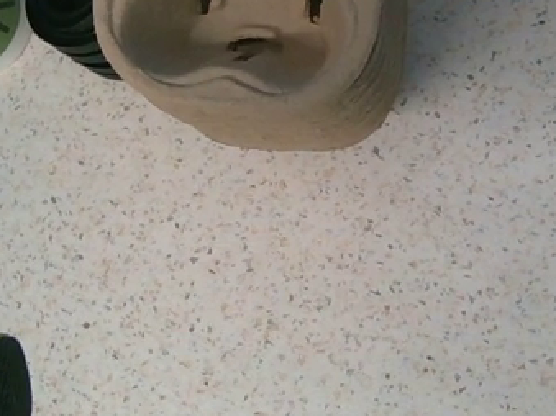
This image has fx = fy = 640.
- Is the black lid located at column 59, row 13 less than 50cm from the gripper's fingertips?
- Yes.
